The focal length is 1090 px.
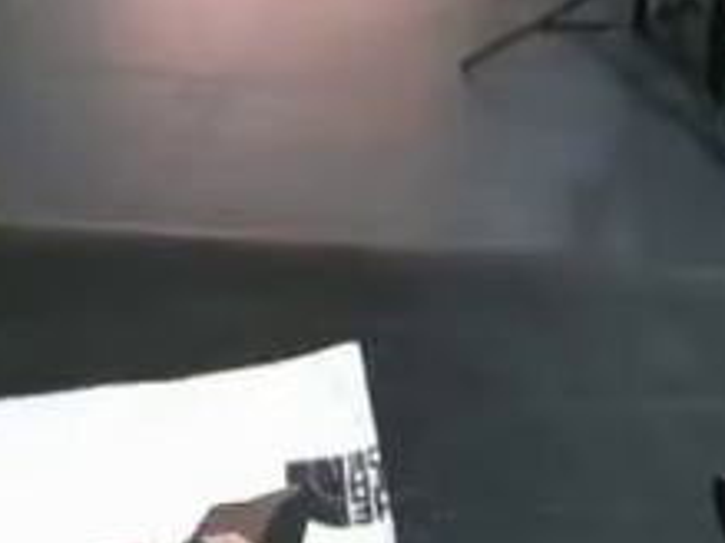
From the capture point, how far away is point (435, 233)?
179.9cm

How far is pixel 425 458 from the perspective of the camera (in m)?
0.308

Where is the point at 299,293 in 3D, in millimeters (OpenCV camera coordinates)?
(-20, 7, 374)

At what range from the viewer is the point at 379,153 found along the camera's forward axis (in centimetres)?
203.1

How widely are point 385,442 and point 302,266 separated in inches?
3.52

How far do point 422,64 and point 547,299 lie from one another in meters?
2.011

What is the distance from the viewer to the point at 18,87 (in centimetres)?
234.0

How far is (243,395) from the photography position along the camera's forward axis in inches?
13.10

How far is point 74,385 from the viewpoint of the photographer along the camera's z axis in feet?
1.125

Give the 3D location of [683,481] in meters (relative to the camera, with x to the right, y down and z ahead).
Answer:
(0.089, 0.058, 0.294)

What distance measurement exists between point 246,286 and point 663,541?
166mm

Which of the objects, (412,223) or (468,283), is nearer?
(468,283)

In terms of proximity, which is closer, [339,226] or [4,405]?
[4,405]

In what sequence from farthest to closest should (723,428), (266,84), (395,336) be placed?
(266,84) → (395,336) → (723,428)

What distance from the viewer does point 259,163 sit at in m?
2.030

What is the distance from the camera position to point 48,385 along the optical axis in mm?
344

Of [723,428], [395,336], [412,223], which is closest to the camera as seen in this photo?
[723,428]

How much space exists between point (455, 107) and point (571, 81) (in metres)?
0.258

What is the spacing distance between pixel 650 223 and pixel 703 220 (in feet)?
0.286

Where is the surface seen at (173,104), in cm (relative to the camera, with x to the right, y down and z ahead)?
(-37.7, -33.9, 224.8)

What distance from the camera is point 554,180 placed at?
1904mm

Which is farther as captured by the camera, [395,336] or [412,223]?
[412,223]

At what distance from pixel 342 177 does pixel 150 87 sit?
565 mm
